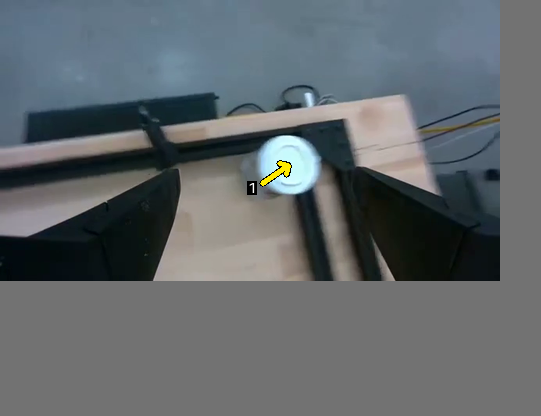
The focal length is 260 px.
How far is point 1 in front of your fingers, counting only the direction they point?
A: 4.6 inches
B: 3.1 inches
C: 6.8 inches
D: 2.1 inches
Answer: B
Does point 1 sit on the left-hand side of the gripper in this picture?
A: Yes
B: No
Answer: B
